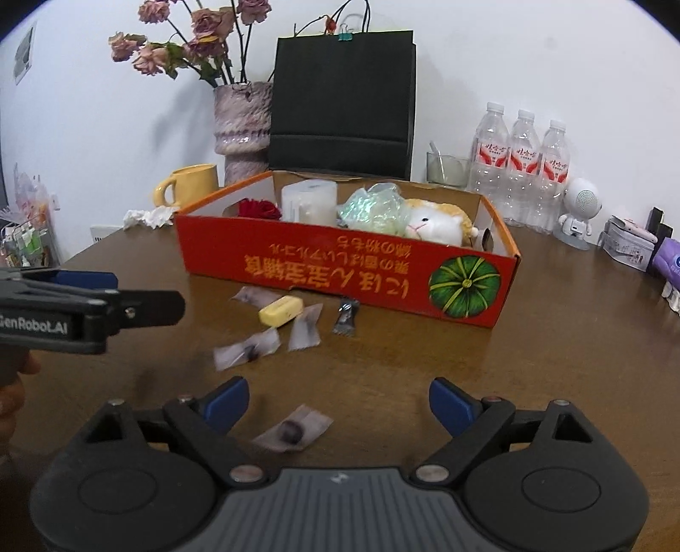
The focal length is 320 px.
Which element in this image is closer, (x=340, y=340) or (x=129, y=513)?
(x=129, y=513)

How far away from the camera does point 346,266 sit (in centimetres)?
26.8

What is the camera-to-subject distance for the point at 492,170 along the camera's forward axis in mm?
490

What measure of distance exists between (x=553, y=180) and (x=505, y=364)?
1.451ft

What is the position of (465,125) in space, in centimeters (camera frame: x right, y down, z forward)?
(24.1, -35.1, 51.0)

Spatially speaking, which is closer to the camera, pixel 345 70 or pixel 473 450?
pixel 473 450

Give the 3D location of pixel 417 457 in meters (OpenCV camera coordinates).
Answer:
(0.044, 0.086, 0.163)

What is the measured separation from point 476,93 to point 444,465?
2.115ft

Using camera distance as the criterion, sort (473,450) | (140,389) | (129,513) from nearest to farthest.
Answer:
1. (129,513)
2. (473,450)
3. (140,389)

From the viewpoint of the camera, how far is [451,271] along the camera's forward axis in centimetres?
24.3

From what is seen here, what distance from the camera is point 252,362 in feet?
0.73

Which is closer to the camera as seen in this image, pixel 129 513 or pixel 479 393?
pixel 129 513

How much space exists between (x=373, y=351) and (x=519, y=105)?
56.8 centimetres

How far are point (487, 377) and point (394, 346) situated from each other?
3.02 inches

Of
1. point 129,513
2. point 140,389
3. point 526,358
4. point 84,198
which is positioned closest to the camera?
point 129,513

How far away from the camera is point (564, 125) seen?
406 millimetres

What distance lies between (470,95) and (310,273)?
19.77 inches

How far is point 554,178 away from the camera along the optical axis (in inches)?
17.71

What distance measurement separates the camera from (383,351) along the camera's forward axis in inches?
9.36

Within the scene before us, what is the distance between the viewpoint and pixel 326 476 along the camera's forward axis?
56mm

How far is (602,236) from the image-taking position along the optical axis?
0.50m

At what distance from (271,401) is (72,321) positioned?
0.13 m

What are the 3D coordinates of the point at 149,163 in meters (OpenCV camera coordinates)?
(-0.585, -0.436, 0.766)
